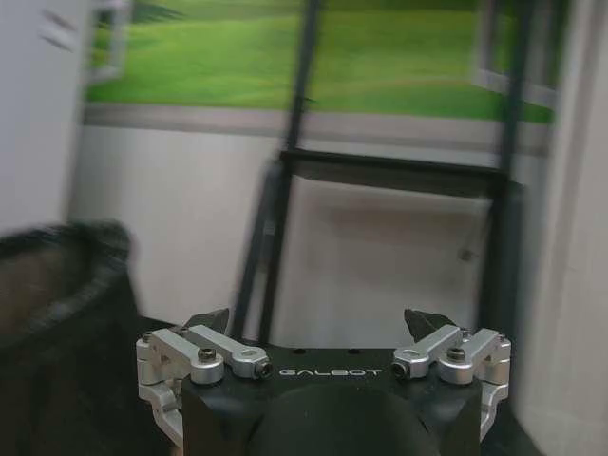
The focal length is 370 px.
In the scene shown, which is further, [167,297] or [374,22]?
[167,297]

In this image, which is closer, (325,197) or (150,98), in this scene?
(325,197)

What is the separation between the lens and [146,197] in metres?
1.264

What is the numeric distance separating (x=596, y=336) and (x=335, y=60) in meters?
0.939

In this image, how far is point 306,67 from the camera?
3.163ft

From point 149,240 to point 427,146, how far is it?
3.037 ft

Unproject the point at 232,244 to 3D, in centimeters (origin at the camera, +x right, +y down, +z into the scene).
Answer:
(-20.8, 4.2, 116.2)

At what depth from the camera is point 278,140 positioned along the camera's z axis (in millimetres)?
1129

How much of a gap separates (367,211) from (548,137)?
48.7 centimetres

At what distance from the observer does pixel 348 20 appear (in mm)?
1082

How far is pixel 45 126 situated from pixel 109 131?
1.217 ft

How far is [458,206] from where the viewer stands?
981 mm

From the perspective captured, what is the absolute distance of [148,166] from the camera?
4.151 feet

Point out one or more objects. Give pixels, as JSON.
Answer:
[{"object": "bin", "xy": [57, 305]}]

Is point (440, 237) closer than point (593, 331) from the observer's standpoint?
No

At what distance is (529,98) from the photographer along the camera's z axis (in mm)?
935

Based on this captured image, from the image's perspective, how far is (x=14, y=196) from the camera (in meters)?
0.909

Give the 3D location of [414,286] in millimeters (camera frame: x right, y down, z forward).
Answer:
(314, 150, 1005)
